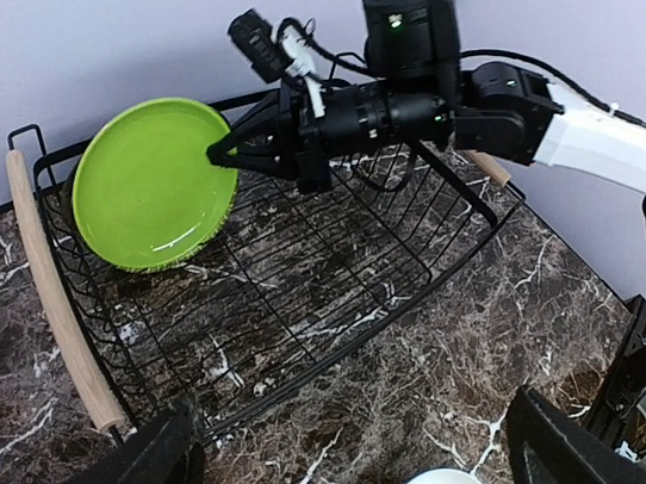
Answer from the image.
| camera depth of the lime-green plate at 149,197 | 31.6 centimeters |
| jaw tips to the wooden handle at 107,415 forward along the approach axis | 4.9 centimeters |
| fingers-to-wooden handle at 107,415 vertical offset, tool frame | Down by 9.1 centimeters |
| L/R of the wooden handle at 107,415 w.r.t. gripper | Left |
| lateral correction for the lime-green plate | Left |
